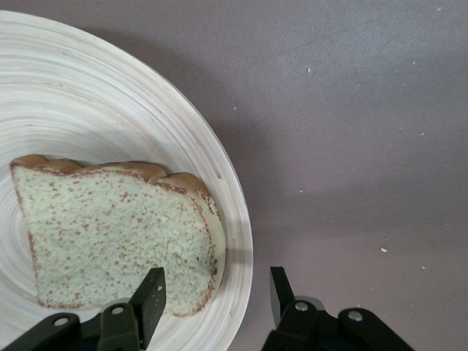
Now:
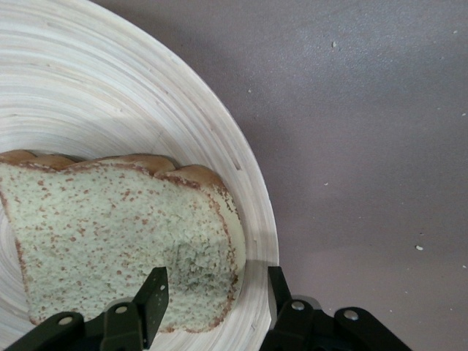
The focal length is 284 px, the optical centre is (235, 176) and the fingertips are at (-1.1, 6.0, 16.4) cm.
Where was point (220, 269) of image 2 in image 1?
[202, 262]
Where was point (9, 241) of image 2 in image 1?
[23, 233]
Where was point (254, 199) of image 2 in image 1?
[232, 203]
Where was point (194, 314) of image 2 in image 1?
[180, 300]
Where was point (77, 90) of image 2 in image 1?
[85, 106]
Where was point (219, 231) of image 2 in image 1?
[201, 230]
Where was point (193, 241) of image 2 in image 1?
[180, 238]
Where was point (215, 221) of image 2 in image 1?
[198, 222]
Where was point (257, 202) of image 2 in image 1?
[234, 206]
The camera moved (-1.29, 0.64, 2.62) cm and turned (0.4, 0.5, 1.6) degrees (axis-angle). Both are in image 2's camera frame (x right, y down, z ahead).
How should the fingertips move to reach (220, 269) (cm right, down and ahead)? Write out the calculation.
Match in image 1: (202, 262)
Lens distortion: small
Corrected for the turn = (202, 262) rotated by (-0.4, -0.5, -1.6) degrees = (202, 265)
Disparity in x = 202 - 220 = -18 px
Pixels from centre = 202 - 235 = -33 px
Depth = (focal length * move right - pixels from centre * move ahead) / disparity = (284 * (-1.29) - (-33) * 2.62) / (-18) = (-366.36 - (-86.46)) / (-18) = -279.9 / (-18) = 15.5 cm
Right of the camera = (x - centre x) * depth / focal length = (220 - 235) * 15.5 / 284 = -0.8 cm
Down from the camera = (y - centre y) * depth / focal length = (269 - 176) * 15.5 / 284 = 5.1 cm
Offset = (right, down, depth) - fingertips = (-0.8, 5.1, 15.5) - (-1.1, 6.0, 16.4) = (0.3, -0.9, -0.9) cm
Between the fingers? yes
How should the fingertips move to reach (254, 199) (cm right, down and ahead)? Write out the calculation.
Match in image 1: (232, 203)
Lens distortion: small
Corrected for the turn = (232, 203) rotated by (-0.4, -0.5, -1.6) degrees = (230, 205)
Disparity in x = 230 - 254 = -24 px
Pixels from centre = 230 - 235 = -5 px
Depth = (focal length * move right - pixels from centre * move ahead) / disparity = (284 * (-1.29) - (-5) * 2.62) / (-24) = (-366.36 - (-13.1)) / (-24) = -353.26 / (-24) = 14.7 cm
Right of the camera = (x - centre x) * depth / focal length = (254 - 235) * 14.7 / 284 = 1.0 cm
Down from the camera = (y - centre y) * depth / focal length = (199 - 176) * 14.7 / 284 = 1.2 cm
Offset = (right, down, depth) - fingertips = (1.0, 1.2, 14.7) - (-1.1, 6.0, 16.4) = (2.1, -4.8, -1.7) cm
Between the fingers? no
